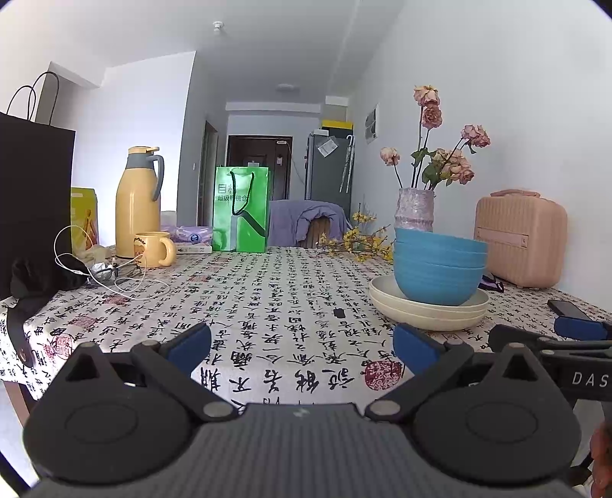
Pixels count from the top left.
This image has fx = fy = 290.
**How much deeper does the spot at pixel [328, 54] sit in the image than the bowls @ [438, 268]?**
230 centimetres

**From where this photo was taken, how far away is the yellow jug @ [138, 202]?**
65 centimetres

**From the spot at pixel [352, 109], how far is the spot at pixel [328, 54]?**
90 centimetres

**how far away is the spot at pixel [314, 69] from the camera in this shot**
304 centimetres

